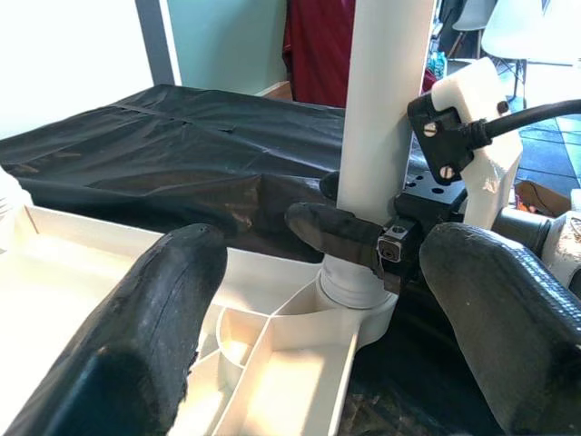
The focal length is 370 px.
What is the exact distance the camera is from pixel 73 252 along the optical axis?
0.270 m

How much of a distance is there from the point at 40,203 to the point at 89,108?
0.334 metres

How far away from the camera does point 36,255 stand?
266mm

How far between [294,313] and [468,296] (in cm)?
14.5

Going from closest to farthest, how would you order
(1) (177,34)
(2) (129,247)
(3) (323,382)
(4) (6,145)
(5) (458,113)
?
(5) (458,113) → (3) (323,382) → (2) (129,247) → (4) (6,145) → (1) (177,34)

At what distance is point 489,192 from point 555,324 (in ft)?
0.348

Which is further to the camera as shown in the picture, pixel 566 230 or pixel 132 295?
pixel 566 230

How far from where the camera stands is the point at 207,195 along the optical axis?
318 mm

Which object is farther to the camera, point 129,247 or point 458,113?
point 129,247

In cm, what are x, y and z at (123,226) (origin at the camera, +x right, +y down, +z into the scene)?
(-11.9, 0.8, 25.7)

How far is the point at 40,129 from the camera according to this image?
499 millimetres

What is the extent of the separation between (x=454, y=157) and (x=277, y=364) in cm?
14.1

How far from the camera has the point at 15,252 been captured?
0.868 feet

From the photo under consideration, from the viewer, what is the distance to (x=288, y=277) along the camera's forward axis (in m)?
0.237

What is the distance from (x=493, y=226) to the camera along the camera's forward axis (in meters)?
0.170

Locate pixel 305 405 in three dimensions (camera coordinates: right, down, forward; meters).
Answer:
(0.005, 0.096, 0.186)

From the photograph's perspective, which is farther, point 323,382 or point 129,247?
point 129,247

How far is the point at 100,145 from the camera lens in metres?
0.441

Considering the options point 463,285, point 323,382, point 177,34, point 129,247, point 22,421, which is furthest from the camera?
point 177,34

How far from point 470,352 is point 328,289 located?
0.447 feet

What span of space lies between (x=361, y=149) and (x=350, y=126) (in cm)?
1.2

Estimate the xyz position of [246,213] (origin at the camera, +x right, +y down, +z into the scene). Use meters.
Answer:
(-0.040, -0.002, 0.308)

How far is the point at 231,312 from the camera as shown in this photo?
0.206m
